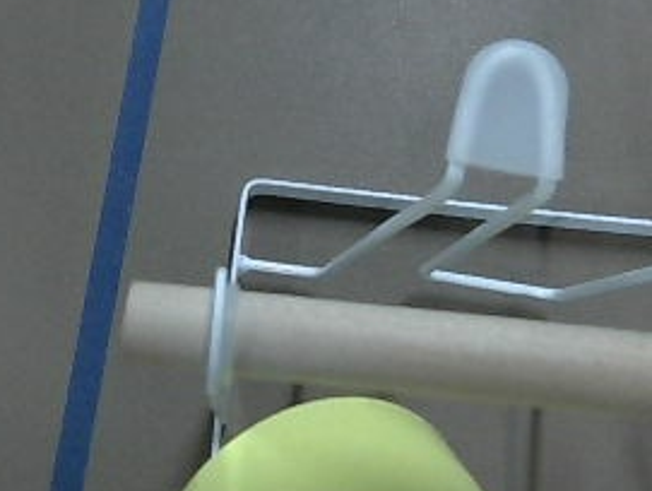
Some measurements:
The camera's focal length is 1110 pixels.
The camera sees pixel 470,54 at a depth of 37.2 centimetres.
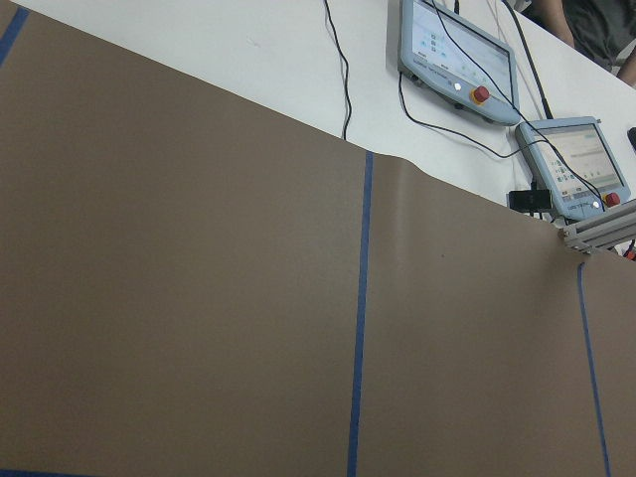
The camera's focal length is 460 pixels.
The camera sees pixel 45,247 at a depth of 38.3 centimetres.
